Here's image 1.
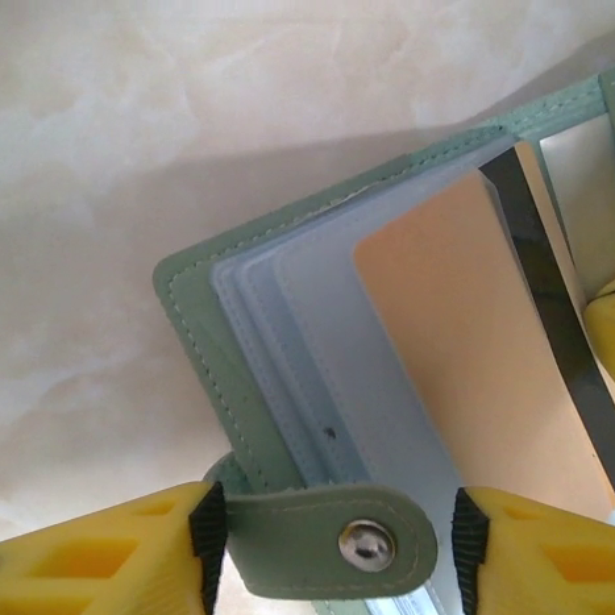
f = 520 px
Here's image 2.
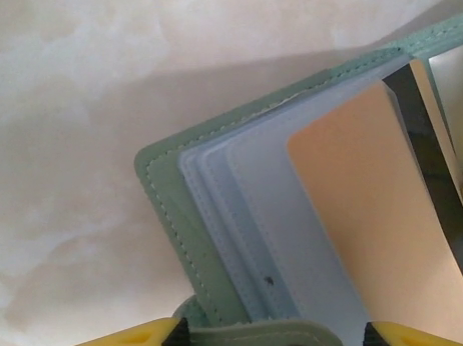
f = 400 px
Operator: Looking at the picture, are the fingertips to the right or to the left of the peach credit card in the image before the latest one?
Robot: left
